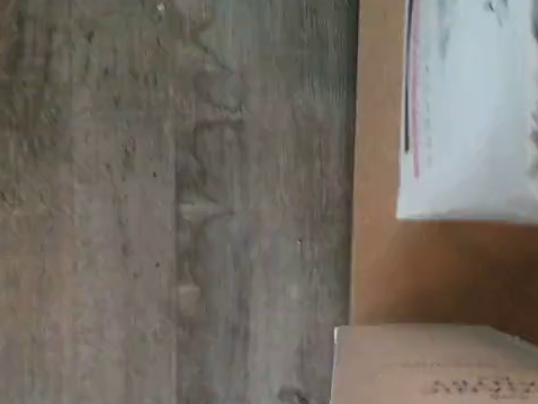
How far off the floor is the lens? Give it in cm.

about 37.8 centimetres

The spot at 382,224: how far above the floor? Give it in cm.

about 7.1 centimetres

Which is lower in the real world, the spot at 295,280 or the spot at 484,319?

the spot at 295,280

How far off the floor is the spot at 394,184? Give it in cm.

about 7.2 centimetres

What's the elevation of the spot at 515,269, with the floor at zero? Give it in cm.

about 7.2 centimetres

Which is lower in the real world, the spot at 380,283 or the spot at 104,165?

the spot at 104,165

